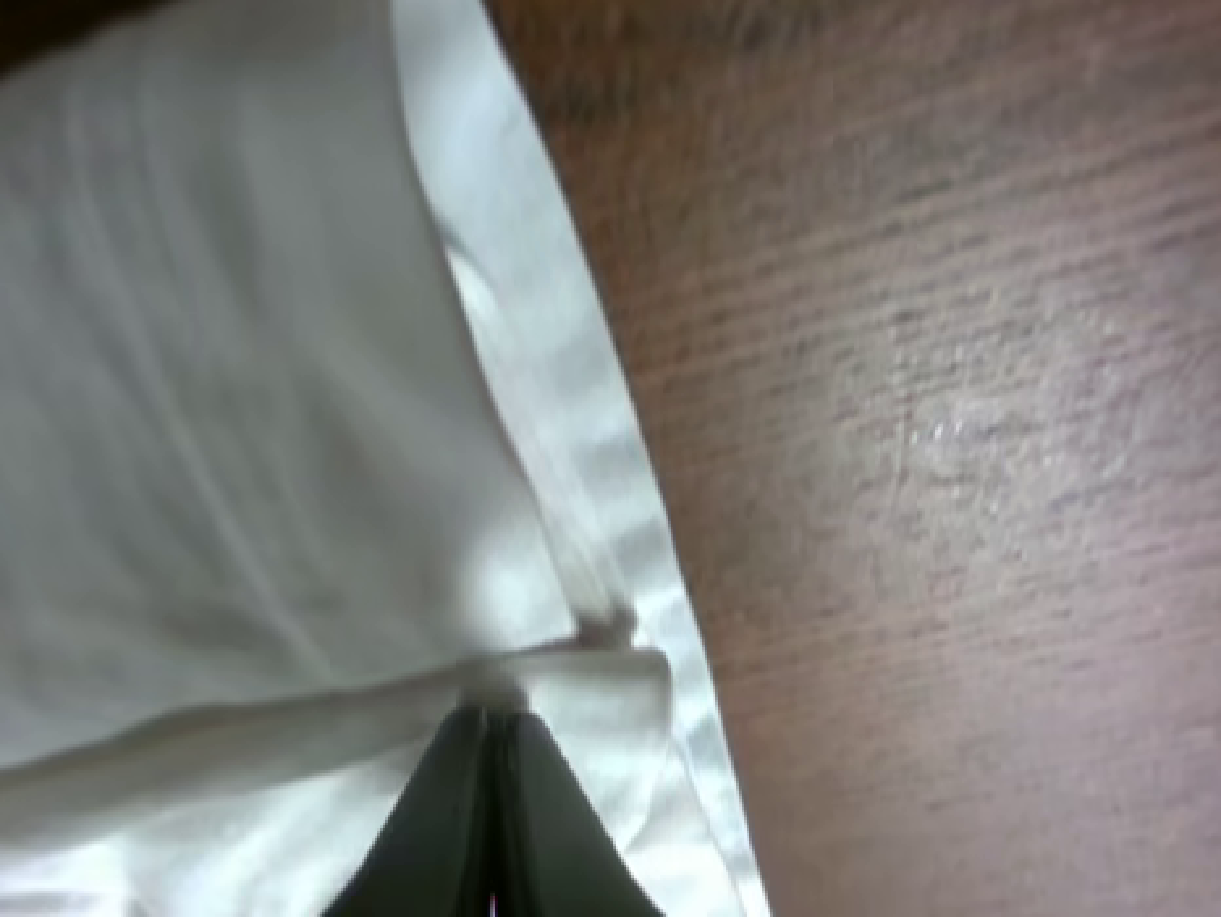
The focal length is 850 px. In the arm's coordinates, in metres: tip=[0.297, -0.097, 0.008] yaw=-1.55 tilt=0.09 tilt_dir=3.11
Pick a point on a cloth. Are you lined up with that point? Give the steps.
Cloth: at (158, 483)
Spot straight below the gripper: (489, 662)
Offset right in the picture: about -0.035 m
Offset up in the picture: about 0.028 m
Picture right, in the arm's axes = (cos(yaw), sin(yaw)) = (cos(-1.55), sin(-1.55)) = (0.021, -1.000)
Picture up, in the arm's axes = (-sin(yaw), cos(yaw)) = (1.000, 0.021)
Move = offset right * picture right + offset up * picture up = -0.035 * (0.021, -1.000) + 0.028 * (1.000, 0.021) = (0.027, 0.036) m
Target = tip + move = (0.297, -0.097) + (0.027, 0.036) = (0.324, -0.061) m
Length of the move = sqrt(0.027^2 + 0.036^2) = 0.045 m
Lined up (within 0.02 m)? 0.045 >= 0.02, so no
